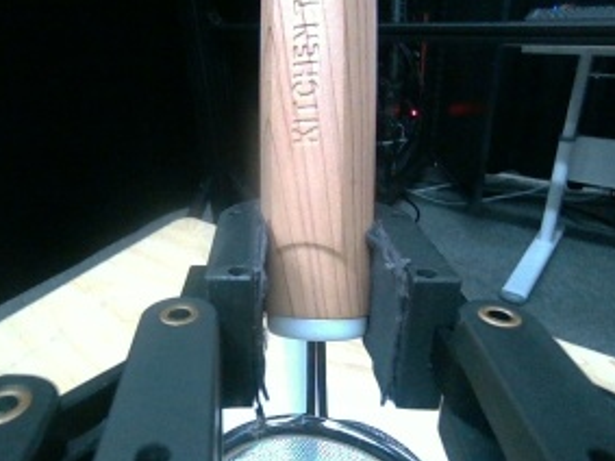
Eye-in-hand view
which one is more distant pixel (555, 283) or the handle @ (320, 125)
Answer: The more distant is pixel (555, 283).
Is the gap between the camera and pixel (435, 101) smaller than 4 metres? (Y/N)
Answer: Y.
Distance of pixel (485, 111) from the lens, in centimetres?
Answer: I'd say 171.5 centimetres.
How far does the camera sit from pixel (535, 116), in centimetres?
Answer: Roughly 195.1 centimetres from the viewpoint.
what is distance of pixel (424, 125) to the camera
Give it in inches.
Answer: Somewhere near 82.8 inches.
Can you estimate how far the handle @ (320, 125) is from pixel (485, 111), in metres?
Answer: It comes to 1.783 metres.
